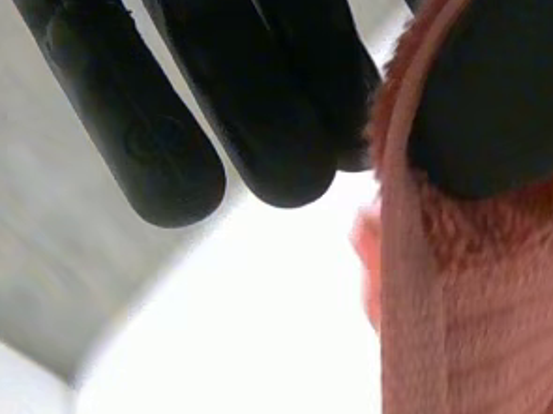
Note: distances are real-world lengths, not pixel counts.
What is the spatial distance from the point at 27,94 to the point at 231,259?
23.8 cm

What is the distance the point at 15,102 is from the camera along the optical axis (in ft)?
2.256

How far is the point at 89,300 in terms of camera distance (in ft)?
2.459

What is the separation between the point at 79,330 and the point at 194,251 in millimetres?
140

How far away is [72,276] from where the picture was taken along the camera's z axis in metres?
0.739

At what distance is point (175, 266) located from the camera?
74.5 cm

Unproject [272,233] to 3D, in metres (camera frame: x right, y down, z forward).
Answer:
(-0.002, 0.022, 0.614)

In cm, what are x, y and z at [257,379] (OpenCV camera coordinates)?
(-1.1, 11.0, 47.4)

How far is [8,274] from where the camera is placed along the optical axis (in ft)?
2.378

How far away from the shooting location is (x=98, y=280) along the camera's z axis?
0.746 metres

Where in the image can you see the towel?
[480, 379]

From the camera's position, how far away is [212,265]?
2.200 feet

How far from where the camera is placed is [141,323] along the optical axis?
0.711 metres
